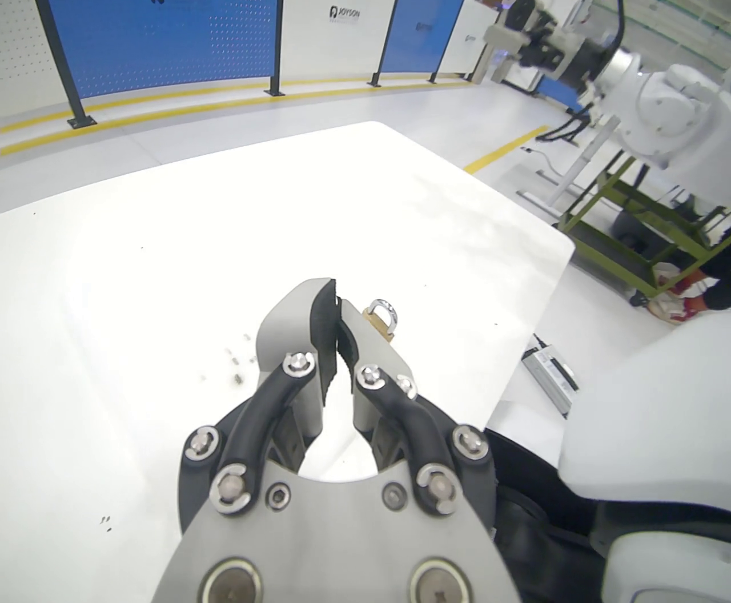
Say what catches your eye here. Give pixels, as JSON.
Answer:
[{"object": "padlock", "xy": [381, 321]}]

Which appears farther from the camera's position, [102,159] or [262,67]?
[262,67]

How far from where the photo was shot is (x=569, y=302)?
1446 millimetres

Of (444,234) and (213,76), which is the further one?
(213,76)

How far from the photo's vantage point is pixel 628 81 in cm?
28.8

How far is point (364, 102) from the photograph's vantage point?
2.558 meters

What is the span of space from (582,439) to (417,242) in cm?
32.9

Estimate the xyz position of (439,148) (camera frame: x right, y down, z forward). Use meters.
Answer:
(0.810, -1.360, 2.324)

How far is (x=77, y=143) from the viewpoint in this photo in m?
1.310

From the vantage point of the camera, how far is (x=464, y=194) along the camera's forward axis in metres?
0.588

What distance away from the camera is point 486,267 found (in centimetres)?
45.4

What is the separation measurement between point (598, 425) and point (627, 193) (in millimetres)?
1997

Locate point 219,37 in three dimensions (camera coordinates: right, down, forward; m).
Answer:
(-0.855, -1.801, 1.703)

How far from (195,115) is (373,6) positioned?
2163 millimetres

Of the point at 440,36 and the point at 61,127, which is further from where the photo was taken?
the point at 440,36

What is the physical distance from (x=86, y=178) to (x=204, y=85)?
1203 millimetres

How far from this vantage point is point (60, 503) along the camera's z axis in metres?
0.177

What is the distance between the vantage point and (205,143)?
61.32 inches
